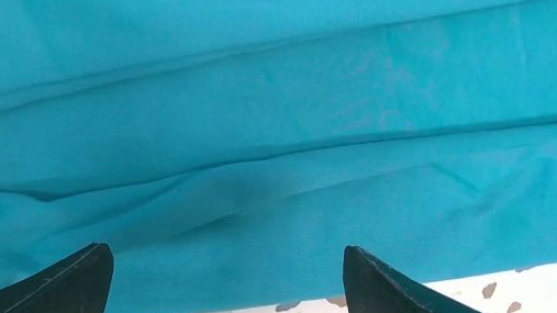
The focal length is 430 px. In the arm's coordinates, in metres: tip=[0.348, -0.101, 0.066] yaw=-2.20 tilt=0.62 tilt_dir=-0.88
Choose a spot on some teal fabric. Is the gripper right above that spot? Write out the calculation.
Teal fabric: pixel (232, 99)
Going straight down, the gripper lands at: (210, 207)
Offset right in the picture ≈ 0.010 m
Offset up in the picture ≈ 0.049 m
Picture right, in the arm's axes = (cos(yaw), sin(yaw)) = (cos(-2.20), sin(-2.20)) = (-0.589, -0.808)
Picture up, in the arm's axes = (-sin(yaw), cos(yaw)) = (0.808, -0.589)
Move = offset right · picture right + offset up · picture up = 0.010 · (-0.589, -0.808) + 0.049 · (0.808, -0.589) = (0.034, -0.037) m
New position = tip + move = (0.348, -0.101) + (0.034, -0.037) = (0.382, -0.138) m
Distance to move = √(0.034² + (-0.037)²) = 0.050 m
Lined up (within 0.02 m)? 0.050 ≥ 0.02, so no
